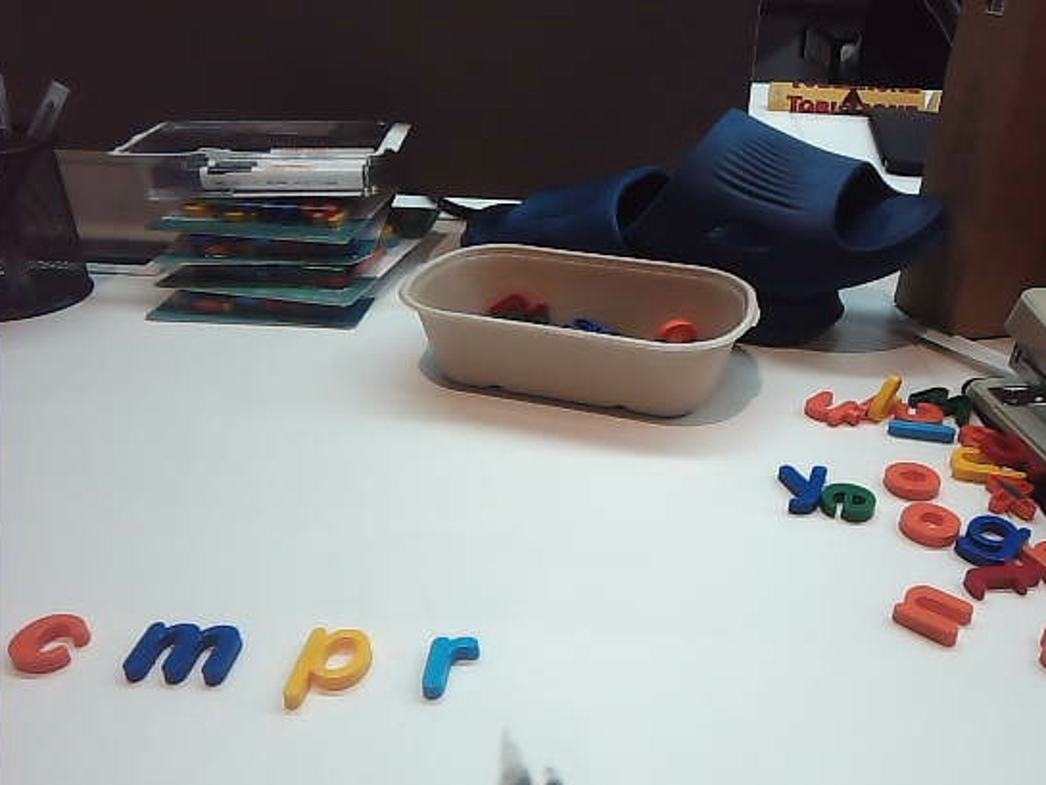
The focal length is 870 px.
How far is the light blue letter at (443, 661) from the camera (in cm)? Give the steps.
Actual size ≈ 2.3 cm
Edge pixels: (421, 686), (466, 636)
Size in pixels = √((466 − 421)² + (686 − 636)²) = 67 px
Distance = focal length × actual size / size in pixels = 870 × 2.3 / 67 = 29.9 cm
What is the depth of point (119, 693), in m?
0.29
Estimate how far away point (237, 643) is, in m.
0.30
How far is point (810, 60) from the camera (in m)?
3.12
